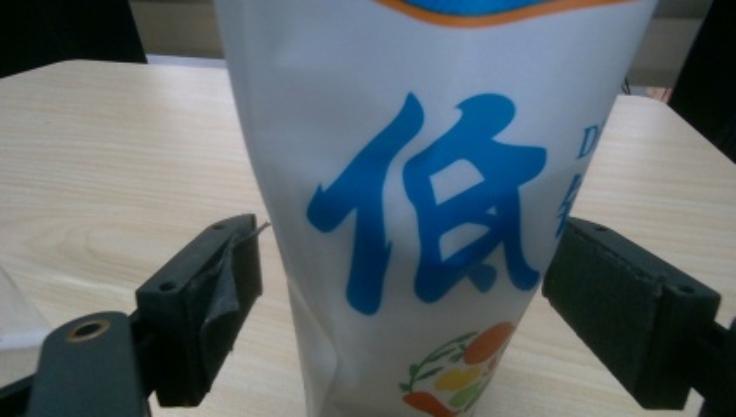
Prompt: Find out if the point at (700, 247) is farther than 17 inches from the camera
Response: no

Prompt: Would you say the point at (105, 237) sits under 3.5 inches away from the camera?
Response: no

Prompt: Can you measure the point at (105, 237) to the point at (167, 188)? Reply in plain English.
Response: Estimated: 2.0 inches.

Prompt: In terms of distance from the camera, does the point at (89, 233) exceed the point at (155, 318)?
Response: yes

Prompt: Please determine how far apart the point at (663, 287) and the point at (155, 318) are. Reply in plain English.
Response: My estimate is 3.5 inches.

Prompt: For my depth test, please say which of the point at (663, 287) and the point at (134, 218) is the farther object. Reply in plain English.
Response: the point at (134, 218)

